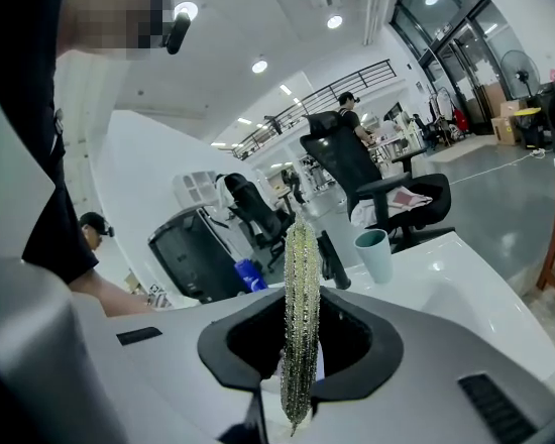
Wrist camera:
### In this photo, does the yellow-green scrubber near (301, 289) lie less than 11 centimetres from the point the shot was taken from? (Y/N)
Y.

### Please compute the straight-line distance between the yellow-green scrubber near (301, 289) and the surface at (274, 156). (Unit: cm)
607.0

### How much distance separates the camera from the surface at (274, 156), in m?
5.593

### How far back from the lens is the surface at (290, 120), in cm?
499.9

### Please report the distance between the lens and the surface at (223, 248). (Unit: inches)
58.7

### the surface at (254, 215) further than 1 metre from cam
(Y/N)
Y.

